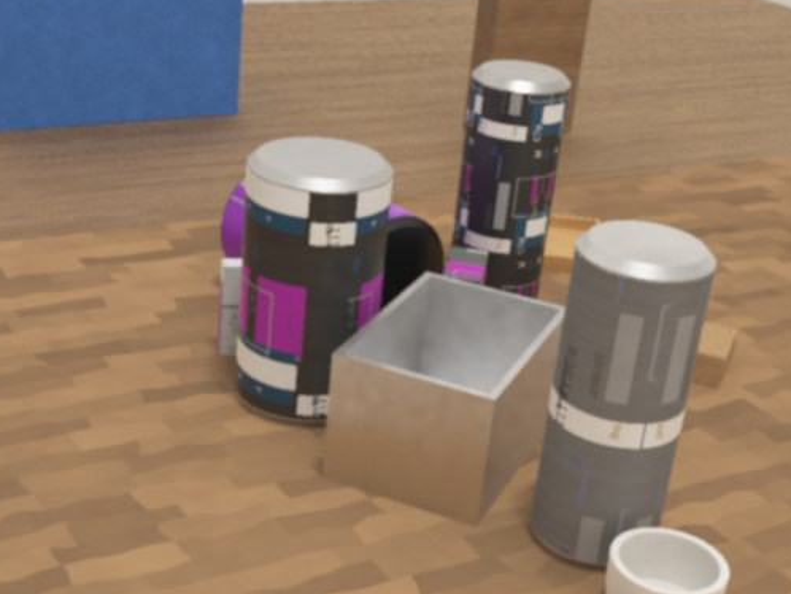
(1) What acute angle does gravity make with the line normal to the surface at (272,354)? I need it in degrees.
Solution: 90°
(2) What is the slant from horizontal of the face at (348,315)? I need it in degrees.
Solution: 90°
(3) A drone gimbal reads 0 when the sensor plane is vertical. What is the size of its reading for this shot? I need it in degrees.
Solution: 24°
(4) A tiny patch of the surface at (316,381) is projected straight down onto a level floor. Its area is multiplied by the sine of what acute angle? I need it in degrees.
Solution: 0°
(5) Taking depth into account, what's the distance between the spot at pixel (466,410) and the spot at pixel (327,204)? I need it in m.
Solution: 0.109 meters
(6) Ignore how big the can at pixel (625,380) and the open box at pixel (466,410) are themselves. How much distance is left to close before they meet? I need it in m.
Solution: 0.018 meters
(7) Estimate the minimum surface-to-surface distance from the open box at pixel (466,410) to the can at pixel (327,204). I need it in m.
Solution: 0.008 meters
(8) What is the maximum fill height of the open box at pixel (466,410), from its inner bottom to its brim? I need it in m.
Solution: 0.058 meters
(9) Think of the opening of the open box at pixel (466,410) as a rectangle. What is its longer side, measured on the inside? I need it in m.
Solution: 0.098 meters
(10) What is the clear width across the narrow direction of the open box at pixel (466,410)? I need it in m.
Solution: 0.065 meters
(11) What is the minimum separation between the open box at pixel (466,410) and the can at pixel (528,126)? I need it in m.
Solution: 0.097 meters
